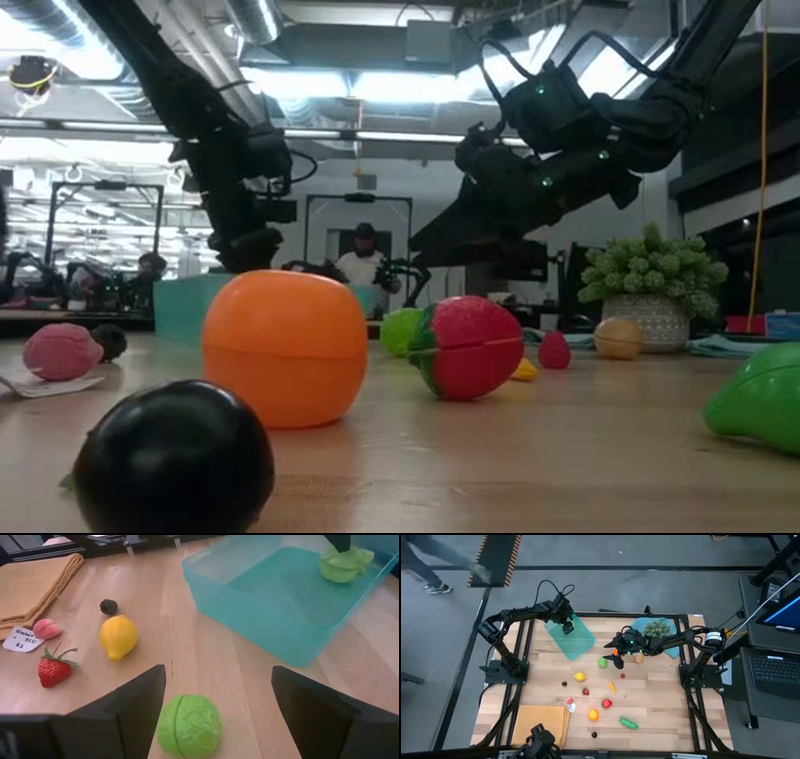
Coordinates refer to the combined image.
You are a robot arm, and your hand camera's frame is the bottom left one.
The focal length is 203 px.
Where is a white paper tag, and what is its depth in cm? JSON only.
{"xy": [18, 638], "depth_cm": 29.1}
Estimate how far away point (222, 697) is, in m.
0.203
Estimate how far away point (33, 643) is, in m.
0.290
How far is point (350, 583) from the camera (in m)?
0.290
